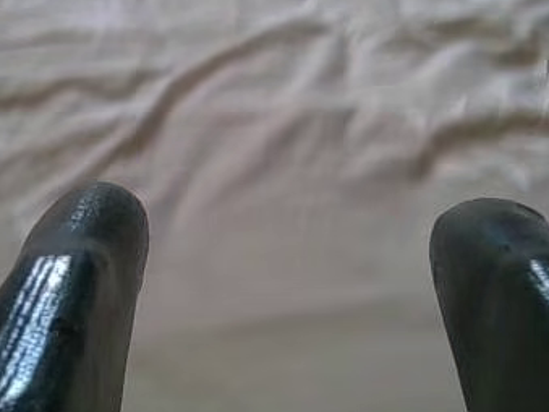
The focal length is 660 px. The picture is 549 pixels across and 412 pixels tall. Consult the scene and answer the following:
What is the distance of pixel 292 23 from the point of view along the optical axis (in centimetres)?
52.2

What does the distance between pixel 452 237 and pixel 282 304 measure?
9.83 inches

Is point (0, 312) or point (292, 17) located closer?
point (0, 312)

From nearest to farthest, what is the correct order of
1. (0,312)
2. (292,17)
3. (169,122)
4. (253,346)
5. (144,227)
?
(0,312) < (144,227) < (253,346) < (169,122) < (292,17)

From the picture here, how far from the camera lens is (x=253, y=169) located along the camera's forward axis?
40.5 cm

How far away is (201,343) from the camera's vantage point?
321mm

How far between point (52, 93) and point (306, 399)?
26.6 centimetres

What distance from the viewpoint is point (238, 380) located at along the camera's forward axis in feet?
1.019

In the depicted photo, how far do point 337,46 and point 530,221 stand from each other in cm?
43.7

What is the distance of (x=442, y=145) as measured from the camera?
438 mm

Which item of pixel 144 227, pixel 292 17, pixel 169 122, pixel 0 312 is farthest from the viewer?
pixel 292 17

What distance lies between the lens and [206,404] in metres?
0.301

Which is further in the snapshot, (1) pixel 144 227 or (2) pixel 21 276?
(1) pixel 144 227

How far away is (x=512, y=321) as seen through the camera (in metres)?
0.078

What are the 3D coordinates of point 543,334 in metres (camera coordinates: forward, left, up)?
(0.070, -0.028, -0.014)

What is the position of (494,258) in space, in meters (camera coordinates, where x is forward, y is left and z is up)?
(0.082, -0.027, -0.007)

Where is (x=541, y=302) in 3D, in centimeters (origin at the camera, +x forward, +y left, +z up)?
(7.2, -2.9, -1.0)

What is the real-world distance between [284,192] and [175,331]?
0.114m

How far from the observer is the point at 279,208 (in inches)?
15.22

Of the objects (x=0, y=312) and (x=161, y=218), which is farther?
(x=161, y=218)

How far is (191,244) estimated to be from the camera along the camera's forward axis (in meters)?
0.361

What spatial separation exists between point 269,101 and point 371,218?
0.118m

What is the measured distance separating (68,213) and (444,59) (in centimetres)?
46.2
